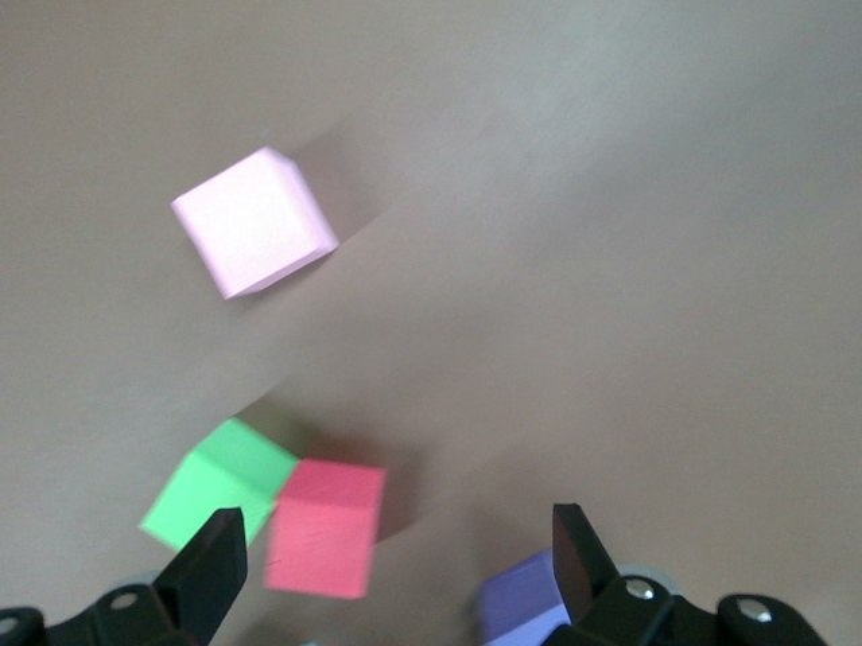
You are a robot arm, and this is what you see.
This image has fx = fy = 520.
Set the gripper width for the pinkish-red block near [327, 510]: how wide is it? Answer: 0.066 meters
